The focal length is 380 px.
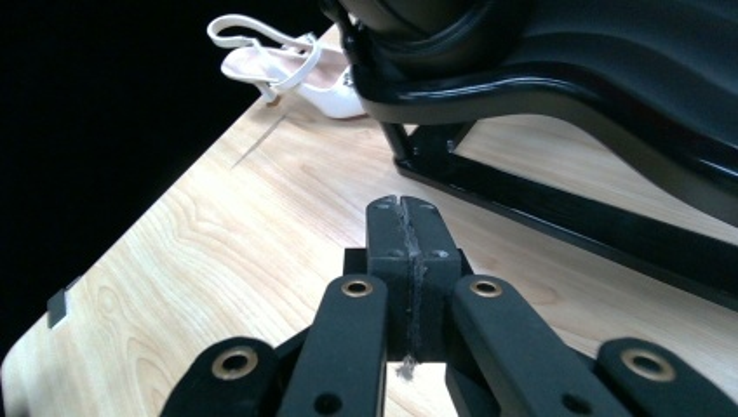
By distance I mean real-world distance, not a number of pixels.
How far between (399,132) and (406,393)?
0.579ft

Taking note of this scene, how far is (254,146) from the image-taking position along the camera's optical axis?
43.5cm

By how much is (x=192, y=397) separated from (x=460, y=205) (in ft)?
0.812

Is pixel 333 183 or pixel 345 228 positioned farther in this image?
pixel 333 183

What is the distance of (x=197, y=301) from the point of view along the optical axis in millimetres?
332

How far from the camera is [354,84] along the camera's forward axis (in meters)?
0.237

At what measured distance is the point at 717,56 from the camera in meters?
0.137

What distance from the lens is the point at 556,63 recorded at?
0.162 metres

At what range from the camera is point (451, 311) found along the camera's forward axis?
0.258 feet

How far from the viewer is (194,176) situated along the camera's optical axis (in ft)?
1.479

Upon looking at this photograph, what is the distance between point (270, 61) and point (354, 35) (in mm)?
211

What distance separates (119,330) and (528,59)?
40.0cm

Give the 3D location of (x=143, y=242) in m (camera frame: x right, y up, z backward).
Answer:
(-0.248, -0.037, -0.416)

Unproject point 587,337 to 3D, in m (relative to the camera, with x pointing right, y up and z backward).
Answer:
(0.117, -0.069, -0.200)

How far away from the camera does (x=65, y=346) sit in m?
0.371

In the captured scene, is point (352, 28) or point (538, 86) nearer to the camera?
point (538, 86)

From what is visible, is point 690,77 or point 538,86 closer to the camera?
point 690,77

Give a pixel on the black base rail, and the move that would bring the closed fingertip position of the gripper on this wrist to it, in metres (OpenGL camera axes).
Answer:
(557, 209), offset (0.111, 0.008, -0.124)
